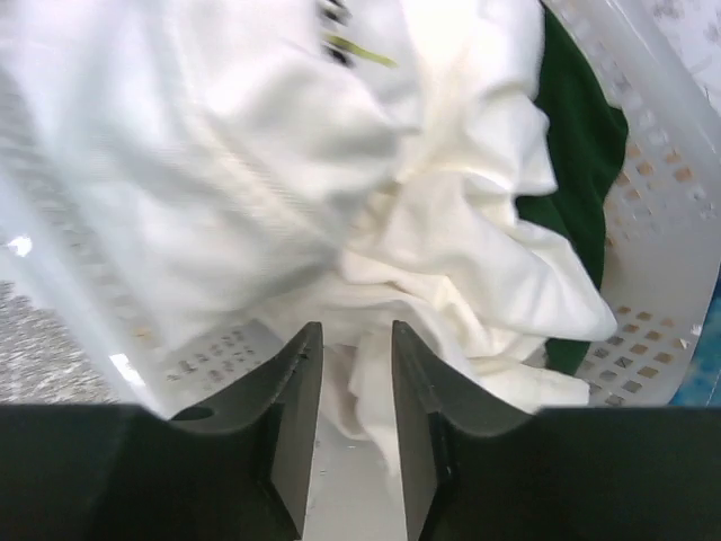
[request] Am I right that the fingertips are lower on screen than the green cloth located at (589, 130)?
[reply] yes
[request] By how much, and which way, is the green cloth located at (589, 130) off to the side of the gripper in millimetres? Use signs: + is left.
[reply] -108
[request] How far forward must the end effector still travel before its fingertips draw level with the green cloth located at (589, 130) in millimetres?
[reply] 103
